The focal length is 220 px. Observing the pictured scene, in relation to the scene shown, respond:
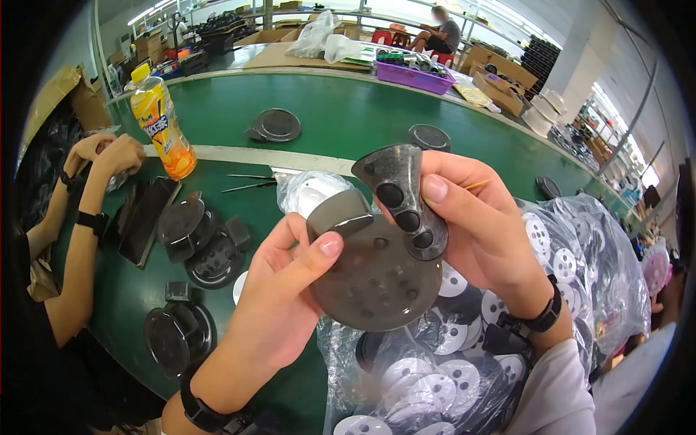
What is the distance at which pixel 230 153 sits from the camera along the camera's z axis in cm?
35.2

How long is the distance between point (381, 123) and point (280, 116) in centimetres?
45.1

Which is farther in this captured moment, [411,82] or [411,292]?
[411,82]

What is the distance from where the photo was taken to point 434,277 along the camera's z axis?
5.53 inches

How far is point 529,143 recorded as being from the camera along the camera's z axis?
77.1cm

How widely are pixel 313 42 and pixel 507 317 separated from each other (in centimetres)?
93.0

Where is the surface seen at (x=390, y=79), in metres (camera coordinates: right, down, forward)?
(0.111, -0.412, 0.593)

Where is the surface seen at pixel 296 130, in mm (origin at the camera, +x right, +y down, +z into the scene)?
(-116, -164, 409)

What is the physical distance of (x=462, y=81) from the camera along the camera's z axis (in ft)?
2.305

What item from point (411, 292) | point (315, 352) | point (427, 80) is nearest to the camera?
point (411, 292)

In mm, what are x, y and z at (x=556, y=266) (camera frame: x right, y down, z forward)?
(331, 87, 247)

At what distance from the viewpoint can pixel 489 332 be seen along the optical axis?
18.1 centimetres

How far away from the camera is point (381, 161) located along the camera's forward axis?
8.2cm

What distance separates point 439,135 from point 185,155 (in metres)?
0.485

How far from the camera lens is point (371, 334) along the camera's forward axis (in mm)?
219

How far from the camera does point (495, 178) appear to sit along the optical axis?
4.44 inches

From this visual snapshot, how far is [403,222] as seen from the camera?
0.093 meters

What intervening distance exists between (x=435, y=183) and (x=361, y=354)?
0.667 ft

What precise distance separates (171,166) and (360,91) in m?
0.625

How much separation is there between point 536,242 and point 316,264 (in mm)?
347

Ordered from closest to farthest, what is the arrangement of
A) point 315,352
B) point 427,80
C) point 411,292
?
1. point 411,292
2. point 315,352
3. point 427,80

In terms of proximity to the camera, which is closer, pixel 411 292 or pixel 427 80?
pixel 411 292
